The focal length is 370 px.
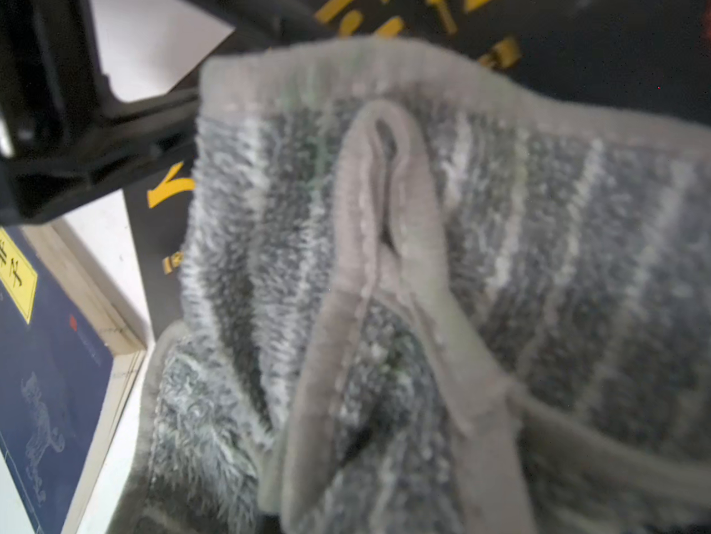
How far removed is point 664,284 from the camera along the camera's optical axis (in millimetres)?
74

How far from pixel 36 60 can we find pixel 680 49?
129 millimetres

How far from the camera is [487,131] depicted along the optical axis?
7.6cm

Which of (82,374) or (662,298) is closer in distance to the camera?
(662,298)

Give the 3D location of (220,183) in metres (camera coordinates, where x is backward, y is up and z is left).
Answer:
(-0.067, 0.015, 0.026)

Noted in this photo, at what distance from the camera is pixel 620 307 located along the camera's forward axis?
0.246 feet

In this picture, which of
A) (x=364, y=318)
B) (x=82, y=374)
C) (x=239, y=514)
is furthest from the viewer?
(x=82, y=374)

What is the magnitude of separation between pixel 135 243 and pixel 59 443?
4.13 inches

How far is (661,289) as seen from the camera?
74 mm

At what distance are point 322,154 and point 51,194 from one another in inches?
2.46

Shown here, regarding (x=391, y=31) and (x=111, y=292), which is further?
(x=111, y=292)

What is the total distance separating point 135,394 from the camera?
154 mm

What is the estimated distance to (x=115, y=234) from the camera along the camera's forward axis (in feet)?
0.53

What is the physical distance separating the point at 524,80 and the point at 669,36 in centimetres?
2.5

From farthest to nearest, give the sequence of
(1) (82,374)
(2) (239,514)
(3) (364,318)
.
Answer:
(1) (82,374), (2) (239,514), (3) (364,318)

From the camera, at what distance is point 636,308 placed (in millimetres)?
75

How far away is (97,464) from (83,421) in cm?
2.2

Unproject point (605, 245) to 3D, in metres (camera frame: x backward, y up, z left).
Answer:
(-0.077, 0.004, -0.046)

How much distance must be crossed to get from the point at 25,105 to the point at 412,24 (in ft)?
0.31

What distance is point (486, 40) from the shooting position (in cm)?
9.3

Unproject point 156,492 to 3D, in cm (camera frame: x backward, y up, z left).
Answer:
(-10.5, -6.2, 5.9)

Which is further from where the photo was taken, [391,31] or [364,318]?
[391,31]

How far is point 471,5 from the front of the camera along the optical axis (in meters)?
0.09
